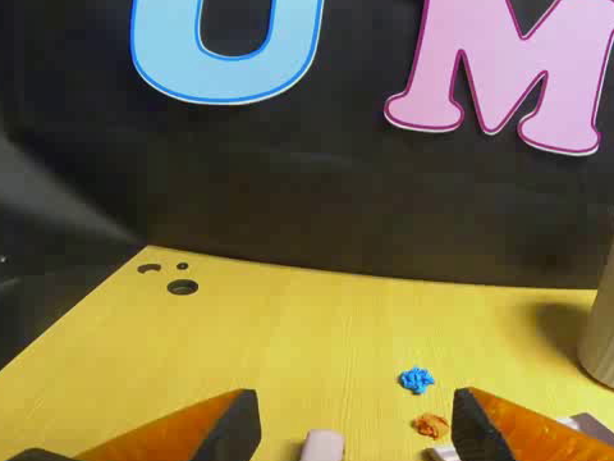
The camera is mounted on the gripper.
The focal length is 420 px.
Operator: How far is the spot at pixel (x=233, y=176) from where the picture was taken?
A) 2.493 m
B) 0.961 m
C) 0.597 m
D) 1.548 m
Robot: C)
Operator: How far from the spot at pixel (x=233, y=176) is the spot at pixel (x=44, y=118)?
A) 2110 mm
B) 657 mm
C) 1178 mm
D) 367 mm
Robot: D)
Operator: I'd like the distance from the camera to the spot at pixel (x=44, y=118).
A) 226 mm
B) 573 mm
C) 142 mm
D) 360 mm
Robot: B)
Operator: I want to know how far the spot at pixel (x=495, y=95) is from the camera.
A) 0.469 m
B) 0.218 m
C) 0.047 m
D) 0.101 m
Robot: A)
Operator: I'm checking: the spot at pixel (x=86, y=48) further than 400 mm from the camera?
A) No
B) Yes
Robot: B)
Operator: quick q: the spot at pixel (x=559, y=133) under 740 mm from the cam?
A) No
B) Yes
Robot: B)
